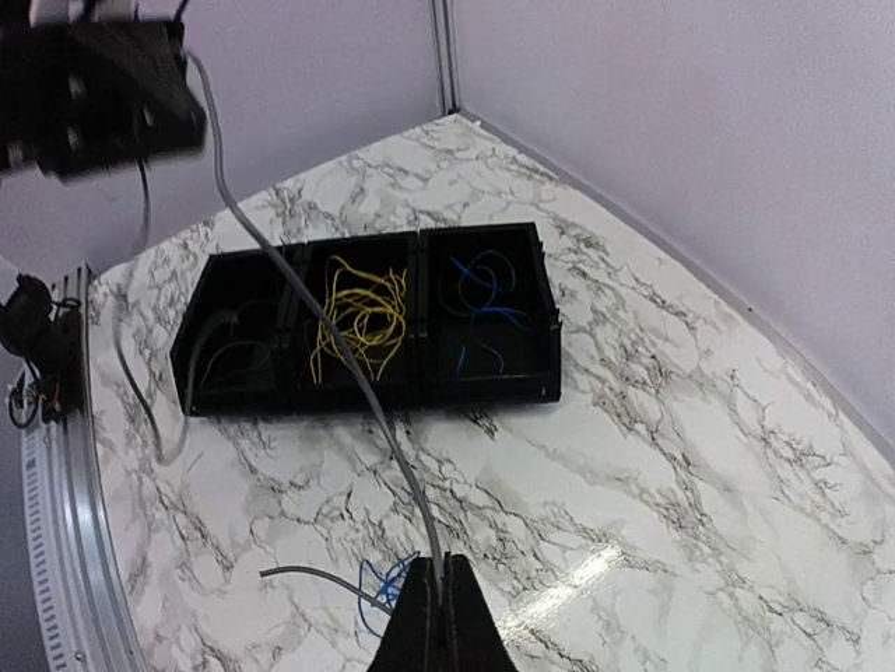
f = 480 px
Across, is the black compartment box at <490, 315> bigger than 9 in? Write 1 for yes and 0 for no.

0

